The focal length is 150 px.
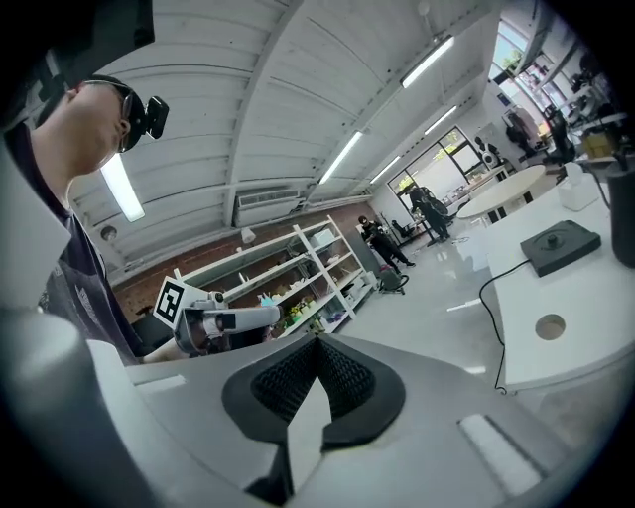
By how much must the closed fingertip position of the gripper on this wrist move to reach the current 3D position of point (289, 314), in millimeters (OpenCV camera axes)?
(-462, 841, 2233)

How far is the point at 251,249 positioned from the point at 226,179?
1.085 m

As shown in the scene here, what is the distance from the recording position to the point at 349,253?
10.713 ft

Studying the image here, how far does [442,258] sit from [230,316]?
10.699ft

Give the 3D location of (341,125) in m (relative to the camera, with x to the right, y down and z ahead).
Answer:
(0.400, -2.254, 2.022)

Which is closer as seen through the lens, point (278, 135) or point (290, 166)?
point (278, 135)

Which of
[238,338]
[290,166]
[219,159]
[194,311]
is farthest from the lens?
[290,166]

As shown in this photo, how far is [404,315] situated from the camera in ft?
5.654

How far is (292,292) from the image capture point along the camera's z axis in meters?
2.211

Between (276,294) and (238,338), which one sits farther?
(276,294)

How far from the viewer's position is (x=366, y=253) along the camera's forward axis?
4024 millimetres

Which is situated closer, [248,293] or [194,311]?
[194,311]

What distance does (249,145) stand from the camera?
157.4 cm

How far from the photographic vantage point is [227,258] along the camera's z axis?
1.869 m

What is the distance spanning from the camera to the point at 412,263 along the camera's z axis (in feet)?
10.271

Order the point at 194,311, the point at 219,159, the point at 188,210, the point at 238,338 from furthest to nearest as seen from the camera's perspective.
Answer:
the point at 188,210 > the point at 219,159 > the point at 238,338 > the point at 194,311

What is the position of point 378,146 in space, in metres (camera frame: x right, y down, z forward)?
(1.519, -2.840, 3.105)

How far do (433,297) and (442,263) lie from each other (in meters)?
1.002

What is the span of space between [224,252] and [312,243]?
1.670 metres

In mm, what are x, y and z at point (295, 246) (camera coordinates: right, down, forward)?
(-495, -271, 3208)

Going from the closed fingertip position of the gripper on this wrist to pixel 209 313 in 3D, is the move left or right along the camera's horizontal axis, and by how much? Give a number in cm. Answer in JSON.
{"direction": "left", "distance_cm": 13.4}

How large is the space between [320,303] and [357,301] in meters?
0.813

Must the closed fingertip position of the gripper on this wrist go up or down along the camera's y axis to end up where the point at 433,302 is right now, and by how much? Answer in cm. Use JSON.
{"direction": "down", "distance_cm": 46.8}

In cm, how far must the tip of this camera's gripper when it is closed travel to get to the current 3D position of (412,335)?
170.9

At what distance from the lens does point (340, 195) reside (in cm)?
475.8

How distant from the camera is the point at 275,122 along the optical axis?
146.0 cm

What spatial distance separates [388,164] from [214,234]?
476.1 cm
